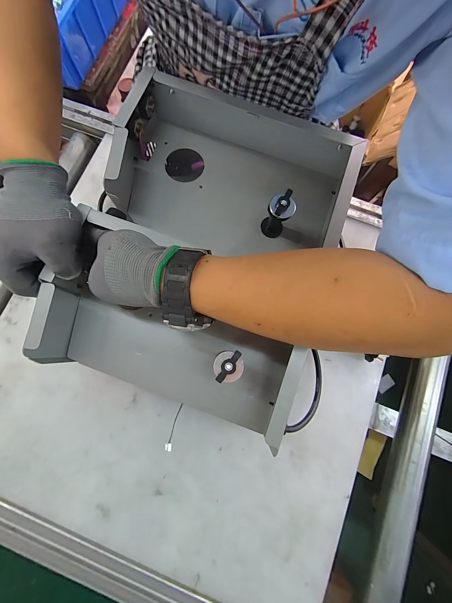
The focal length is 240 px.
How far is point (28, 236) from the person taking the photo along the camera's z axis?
219 millimetres

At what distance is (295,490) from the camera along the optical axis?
0.346m

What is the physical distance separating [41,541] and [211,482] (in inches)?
9.52

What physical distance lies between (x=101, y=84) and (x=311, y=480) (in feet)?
2.645

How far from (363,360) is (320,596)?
1.047ft

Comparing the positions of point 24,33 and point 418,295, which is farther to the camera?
point 24,33

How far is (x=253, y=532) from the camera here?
336 millimetres

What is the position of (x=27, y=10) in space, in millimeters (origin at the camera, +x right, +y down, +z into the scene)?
(-181, -265, 221)

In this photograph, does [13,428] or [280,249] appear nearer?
[280,249]

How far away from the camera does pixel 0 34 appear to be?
0.212 m

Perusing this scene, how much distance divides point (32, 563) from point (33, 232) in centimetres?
43.5

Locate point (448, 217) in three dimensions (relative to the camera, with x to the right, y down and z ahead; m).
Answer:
(0.122, -0.046, 0.133)

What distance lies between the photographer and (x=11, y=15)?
0.214 metres

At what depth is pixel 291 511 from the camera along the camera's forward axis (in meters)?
0.343

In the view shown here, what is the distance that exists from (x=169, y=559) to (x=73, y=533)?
0.136 metres

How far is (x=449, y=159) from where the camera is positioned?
0.128 meters

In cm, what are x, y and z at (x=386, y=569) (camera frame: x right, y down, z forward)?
(22.8, 38.2, 34.5)

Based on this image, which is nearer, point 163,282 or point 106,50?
point 163,282

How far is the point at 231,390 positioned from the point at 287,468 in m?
0.167

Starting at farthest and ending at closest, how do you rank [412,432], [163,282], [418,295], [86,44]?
[86,44], [412,432], [163,282], [418,295]

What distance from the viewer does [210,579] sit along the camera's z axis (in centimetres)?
32.4

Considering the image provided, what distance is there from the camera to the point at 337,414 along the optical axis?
36.4cm

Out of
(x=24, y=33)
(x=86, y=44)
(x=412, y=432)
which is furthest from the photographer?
(x=86, y=44)
